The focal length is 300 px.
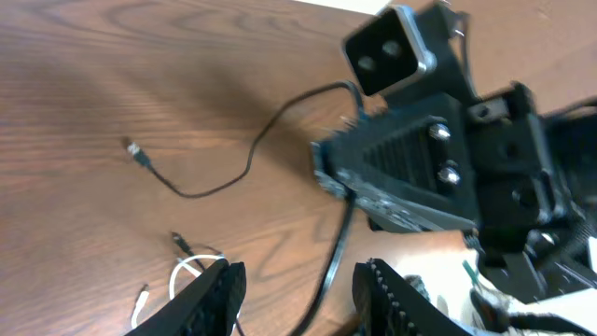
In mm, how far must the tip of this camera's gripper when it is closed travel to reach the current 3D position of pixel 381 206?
51

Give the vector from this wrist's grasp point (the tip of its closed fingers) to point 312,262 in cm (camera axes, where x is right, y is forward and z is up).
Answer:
(2.3, 45.4, -13.7)

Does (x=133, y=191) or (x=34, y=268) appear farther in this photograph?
(x=133, y=191)

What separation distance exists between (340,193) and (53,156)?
1.372 feet

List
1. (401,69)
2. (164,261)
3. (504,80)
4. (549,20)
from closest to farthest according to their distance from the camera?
(401,69)
(164,261)
(549,20)
(504,80)

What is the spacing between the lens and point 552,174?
135 mm

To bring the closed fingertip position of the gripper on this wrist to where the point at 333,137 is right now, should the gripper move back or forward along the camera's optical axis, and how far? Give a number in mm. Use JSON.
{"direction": "forward", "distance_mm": 19}

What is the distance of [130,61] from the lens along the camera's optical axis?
477 millimetres

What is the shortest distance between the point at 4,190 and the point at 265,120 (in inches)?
15.21

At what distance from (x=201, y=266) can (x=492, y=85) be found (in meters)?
0.814

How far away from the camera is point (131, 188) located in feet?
1.373

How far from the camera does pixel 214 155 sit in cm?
50.7

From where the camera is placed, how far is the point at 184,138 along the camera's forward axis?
48.6cm

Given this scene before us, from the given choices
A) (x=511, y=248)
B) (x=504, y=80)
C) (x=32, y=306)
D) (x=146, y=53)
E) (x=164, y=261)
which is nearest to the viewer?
(x=511, y=248)

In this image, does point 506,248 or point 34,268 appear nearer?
point 506,248

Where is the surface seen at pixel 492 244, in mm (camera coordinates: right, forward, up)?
(140, 219, -55)

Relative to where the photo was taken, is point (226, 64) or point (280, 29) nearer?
point (226, 64)

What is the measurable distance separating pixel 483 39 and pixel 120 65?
82.8 cm

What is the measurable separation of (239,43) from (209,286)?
624mm

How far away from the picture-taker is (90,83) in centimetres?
43.3

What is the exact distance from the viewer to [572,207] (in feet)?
0.590

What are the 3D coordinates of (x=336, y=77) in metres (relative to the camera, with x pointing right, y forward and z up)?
(0.091, 0.771, 0.232)

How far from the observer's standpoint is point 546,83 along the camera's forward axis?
0.702 meters

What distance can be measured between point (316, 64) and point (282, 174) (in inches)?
12.57

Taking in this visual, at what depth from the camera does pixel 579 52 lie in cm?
64.9

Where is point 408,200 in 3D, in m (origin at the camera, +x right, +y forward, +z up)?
(0.043, 0.121, -0.013)

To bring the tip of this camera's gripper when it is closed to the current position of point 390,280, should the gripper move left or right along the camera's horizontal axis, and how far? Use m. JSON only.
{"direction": "right", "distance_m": 0.024}
